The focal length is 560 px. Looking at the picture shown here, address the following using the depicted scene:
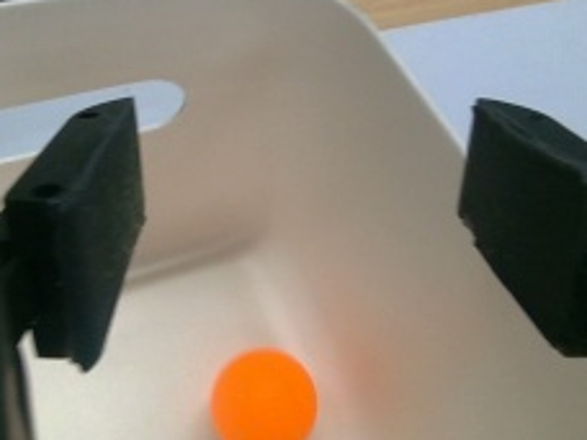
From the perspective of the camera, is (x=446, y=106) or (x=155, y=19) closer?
(x=155, y=19)

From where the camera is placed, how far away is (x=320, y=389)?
9.67 inches

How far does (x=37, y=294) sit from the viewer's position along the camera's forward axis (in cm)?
8.0

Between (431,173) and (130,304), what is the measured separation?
16.0cm

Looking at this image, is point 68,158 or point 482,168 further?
point 482,168

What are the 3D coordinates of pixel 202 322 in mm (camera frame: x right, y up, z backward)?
(-42, -47, -257)

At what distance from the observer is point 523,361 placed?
0.476ft

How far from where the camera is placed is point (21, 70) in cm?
15.9

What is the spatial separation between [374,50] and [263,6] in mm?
39

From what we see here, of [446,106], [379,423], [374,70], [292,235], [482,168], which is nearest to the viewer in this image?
[482,168]

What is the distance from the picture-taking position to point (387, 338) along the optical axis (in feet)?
0.662

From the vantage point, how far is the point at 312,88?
18.5 centimetres

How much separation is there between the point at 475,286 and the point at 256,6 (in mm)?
104

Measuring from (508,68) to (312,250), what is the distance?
239 millimetres

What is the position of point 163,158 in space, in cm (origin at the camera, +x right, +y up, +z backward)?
(-5.1, 2.4, -21.3)

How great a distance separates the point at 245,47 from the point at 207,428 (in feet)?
0.509

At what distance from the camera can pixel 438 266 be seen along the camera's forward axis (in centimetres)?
16.4

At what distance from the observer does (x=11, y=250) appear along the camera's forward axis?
7.8 centimetres

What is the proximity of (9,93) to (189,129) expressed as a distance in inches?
2.52

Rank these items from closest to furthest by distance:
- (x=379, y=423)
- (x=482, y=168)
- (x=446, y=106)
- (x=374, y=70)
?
(x=482, y=168) < (x=374, y=70) < (x=379, y=423) < (x=446, y=106)

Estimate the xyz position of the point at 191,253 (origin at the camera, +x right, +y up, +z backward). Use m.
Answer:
(-0.049, -0.016, -0.267)

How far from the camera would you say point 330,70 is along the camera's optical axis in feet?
0.571

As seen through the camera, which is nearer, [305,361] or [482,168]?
[482,168]
